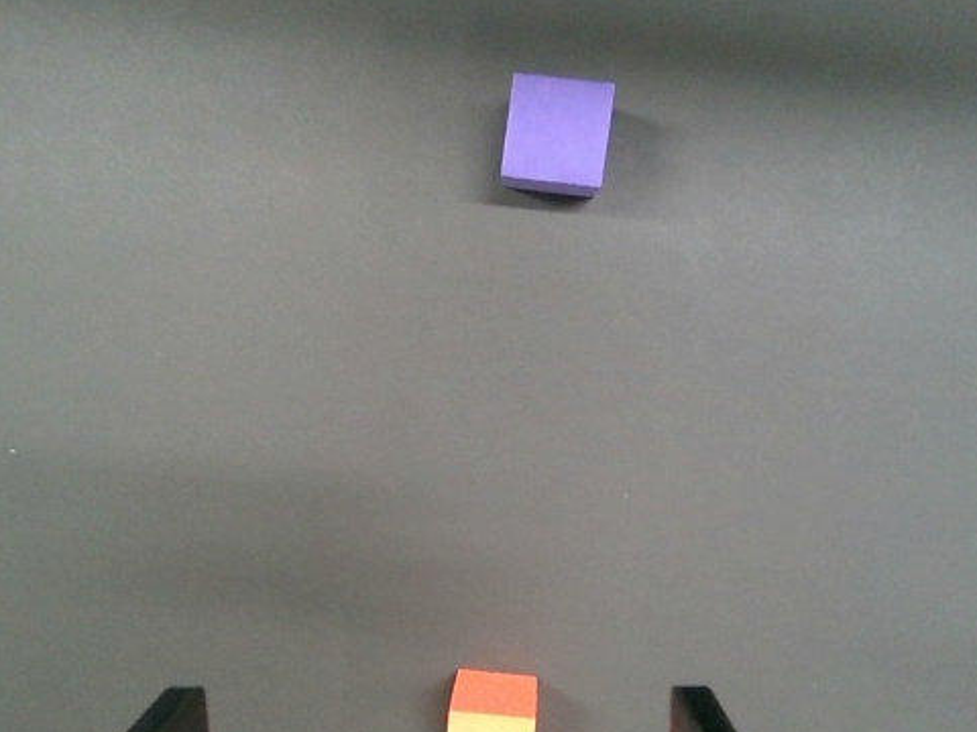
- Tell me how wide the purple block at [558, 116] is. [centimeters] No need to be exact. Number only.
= 6
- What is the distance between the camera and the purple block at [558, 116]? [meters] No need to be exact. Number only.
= 0.47
